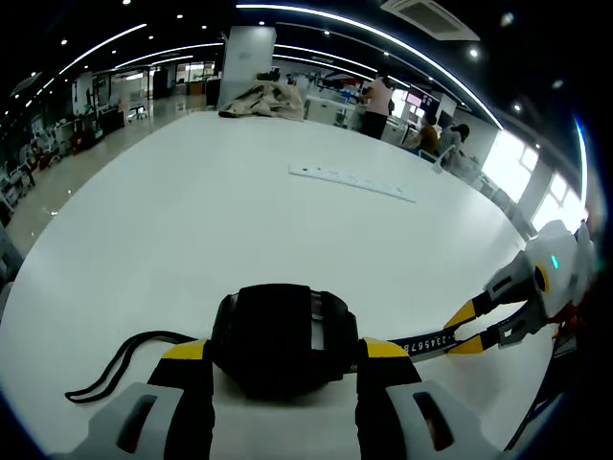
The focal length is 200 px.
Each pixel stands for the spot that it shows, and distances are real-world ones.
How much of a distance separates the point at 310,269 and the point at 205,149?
0.371 metres

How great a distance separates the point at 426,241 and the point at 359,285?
0.191 meters

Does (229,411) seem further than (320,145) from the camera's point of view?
No

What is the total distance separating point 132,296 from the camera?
147 millimetres

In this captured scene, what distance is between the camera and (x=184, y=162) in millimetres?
338

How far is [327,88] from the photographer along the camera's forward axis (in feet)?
13.137

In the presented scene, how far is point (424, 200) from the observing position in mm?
434

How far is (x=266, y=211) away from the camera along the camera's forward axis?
0.272m

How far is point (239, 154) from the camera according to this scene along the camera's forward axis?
39.4 cm

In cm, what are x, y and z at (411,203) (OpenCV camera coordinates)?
(26.4, -8.9, 39.6)

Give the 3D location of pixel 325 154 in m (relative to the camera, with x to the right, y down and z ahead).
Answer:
(0.080, -0.226, 0.482)

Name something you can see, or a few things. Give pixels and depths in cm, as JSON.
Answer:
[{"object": "white table", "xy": [239, 219], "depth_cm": 25.0}, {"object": "blade", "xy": [426, 342], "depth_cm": 15.8}, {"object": "tape measure", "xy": [275, 326], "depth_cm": 8.1}]

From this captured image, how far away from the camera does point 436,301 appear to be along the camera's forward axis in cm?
21.4

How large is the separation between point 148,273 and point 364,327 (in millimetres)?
224

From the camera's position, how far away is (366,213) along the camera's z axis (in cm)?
31.9

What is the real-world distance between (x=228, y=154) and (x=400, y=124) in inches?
133.25

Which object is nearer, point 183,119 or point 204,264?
point 204,264

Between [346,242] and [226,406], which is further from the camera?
[346,242]
